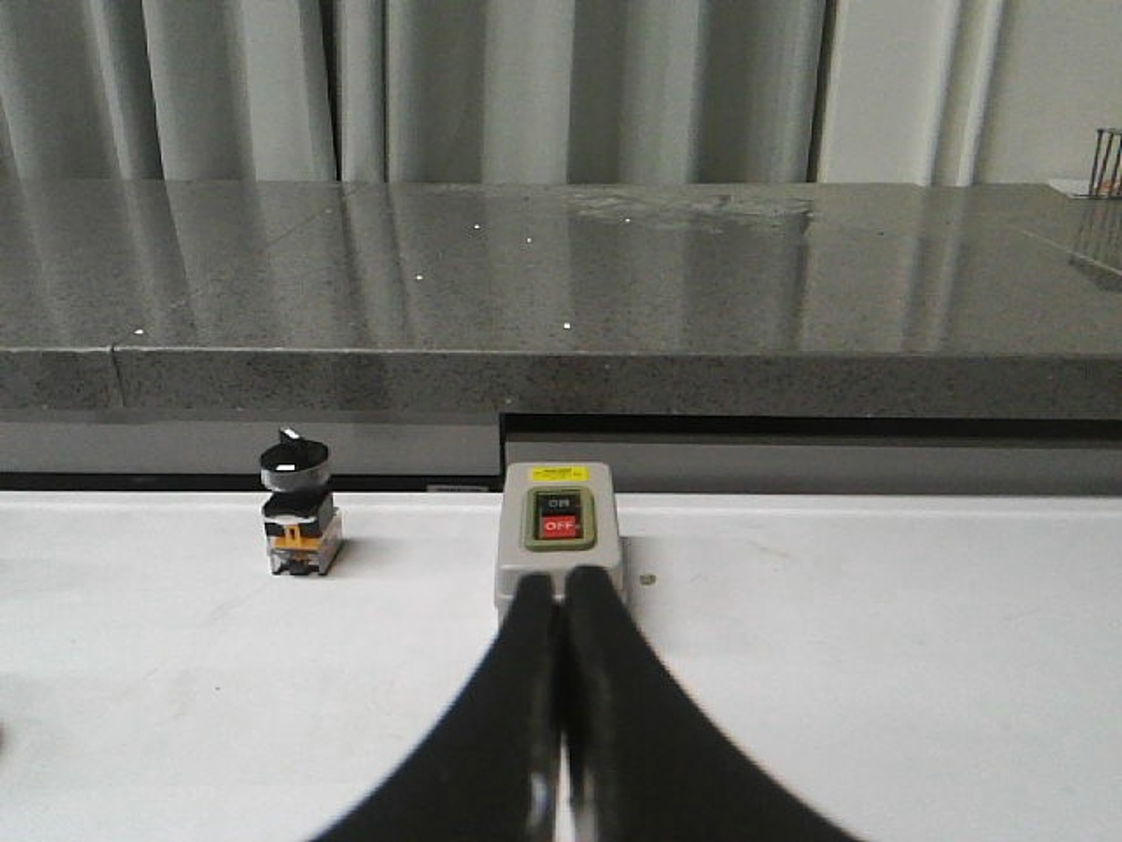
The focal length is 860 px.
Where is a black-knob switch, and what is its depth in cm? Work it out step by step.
Location: (297, 504)
Opposite edges: (292, 429), (307, 572)
Apparent size = sqrt((307 - 292)^2 + (572 - 429)^2) = 144 px
Real size ≈ 7.4 cm
Distance = focal length * real size / apparent size = 860 * 7.4 / 144 = 44.2 cm
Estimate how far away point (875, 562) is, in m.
0.449
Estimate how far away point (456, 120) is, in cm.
93.1
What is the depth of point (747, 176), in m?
0.953
